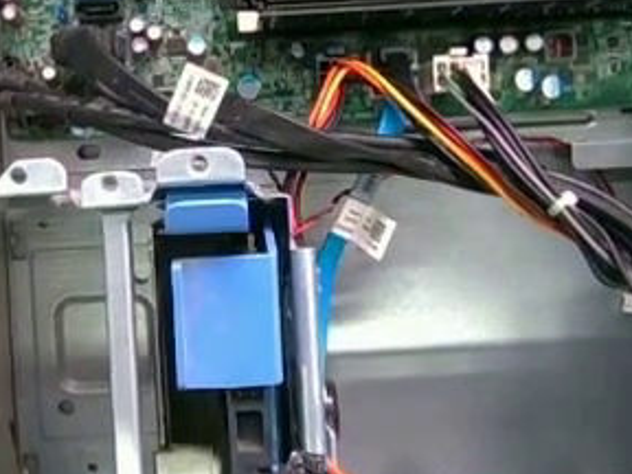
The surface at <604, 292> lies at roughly 34.3 cm from the camera.
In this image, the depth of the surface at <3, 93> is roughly 27.2 cm.
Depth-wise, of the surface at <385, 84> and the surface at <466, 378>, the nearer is the surface at <385, 84>.
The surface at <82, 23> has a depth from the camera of 30.0 cm.
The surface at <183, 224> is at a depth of 16.9 cm.
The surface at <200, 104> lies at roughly 23.8 cm from the camera.
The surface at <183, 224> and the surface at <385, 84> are 12.1 cm apart.
